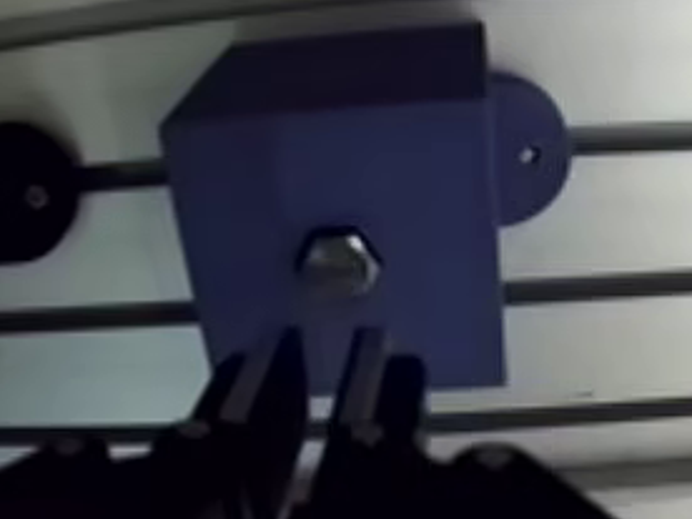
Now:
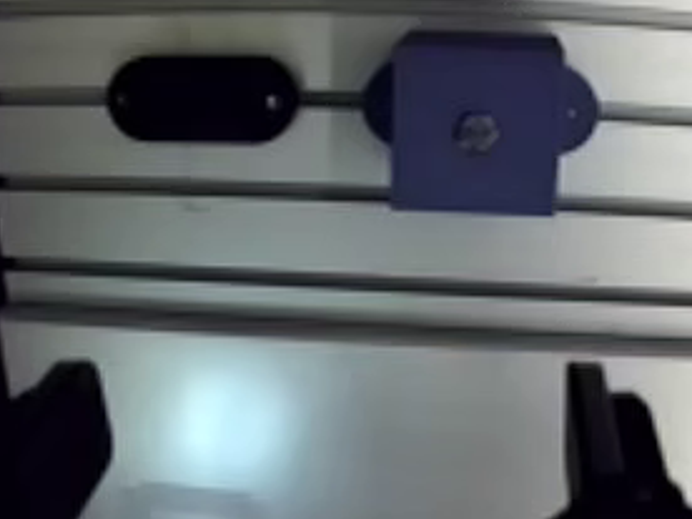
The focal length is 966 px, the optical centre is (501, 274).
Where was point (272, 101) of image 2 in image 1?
[35, 194]
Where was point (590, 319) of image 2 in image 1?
[589, 447]
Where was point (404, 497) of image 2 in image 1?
out of view
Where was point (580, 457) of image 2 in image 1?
moved
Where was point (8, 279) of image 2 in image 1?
out of view
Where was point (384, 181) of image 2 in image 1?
hidden
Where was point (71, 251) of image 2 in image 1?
out of view
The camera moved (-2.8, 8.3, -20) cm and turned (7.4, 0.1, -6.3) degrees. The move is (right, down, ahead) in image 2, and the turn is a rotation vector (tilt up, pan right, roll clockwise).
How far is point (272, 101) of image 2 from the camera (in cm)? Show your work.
In image 1: (35, 194)
Lens distortion: too large to triangulate
Estimated depth ≈ 47.5 cm
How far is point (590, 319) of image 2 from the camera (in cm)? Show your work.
In image 1: (589, 447)
Lens distortion: small
Corrected for the turn = (589, 447) rotated by (-7.4, -0.1, 6.3) degrees = (563, 588)
Shift in y = 588 − 319 = 269 px
Pixels from centre = 588 − 274 = 314 px
Depth = (focal length × move down − pixels from centre × move ahead) ÷ shift = (966 × 8.3 − 314 × (-20)) ÷ 269 = (8017.8 − (-6280)) ÷ 269 = 14297.8 ÷ 269 = 53.2 cm
